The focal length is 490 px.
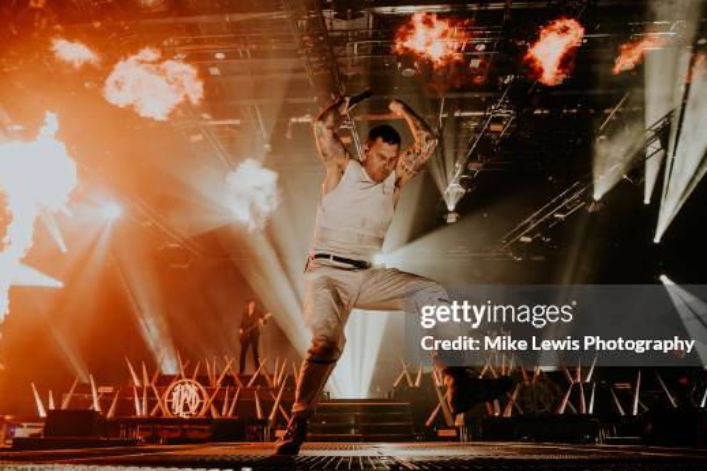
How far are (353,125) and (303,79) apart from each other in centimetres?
160

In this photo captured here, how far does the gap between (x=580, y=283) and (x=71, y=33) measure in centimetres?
1561

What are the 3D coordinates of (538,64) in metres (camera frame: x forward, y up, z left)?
(9.39, 3.24, -3.49)

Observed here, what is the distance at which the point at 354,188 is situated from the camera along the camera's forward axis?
128 inches

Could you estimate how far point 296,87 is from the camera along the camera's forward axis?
1119cm

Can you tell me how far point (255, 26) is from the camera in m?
9.11

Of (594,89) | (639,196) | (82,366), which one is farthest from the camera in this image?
(82,366)

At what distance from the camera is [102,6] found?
25.9ft

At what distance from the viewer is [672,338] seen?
48.5 feet

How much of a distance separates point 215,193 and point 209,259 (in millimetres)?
4283

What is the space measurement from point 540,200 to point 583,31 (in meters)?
7.07

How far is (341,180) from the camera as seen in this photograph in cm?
329

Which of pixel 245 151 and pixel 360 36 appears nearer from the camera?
pixel 360 36

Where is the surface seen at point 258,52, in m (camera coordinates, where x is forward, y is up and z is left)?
(9.85, 3.75, 1.96)

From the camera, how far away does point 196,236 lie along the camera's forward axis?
17.3m

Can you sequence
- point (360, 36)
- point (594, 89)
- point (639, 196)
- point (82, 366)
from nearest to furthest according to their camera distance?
1. point (360, 36)
2. point (594, 89)
3. point (639, 196)
4. point (82, 366)

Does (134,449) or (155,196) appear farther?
(155,196)

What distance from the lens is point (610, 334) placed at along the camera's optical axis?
15.3 metres

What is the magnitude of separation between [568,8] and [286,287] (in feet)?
43.7

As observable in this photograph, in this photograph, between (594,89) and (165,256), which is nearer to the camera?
(594,89)

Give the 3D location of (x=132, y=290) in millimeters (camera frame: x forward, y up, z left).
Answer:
(17687, -2045, 8195)

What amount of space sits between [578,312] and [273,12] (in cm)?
1330

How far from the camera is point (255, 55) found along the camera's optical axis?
991 centimetres
